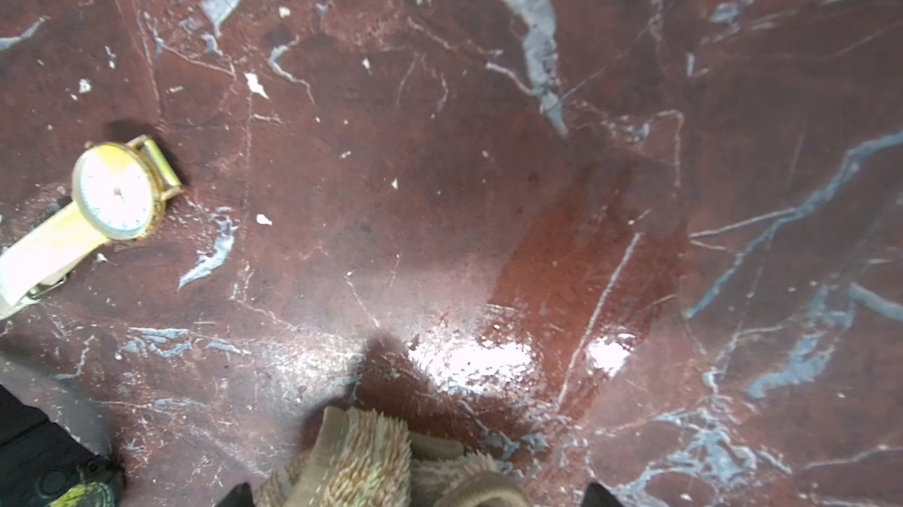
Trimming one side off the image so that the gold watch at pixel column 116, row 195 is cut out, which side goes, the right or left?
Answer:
left
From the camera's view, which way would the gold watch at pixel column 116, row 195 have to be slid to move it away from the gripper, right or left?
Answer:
left
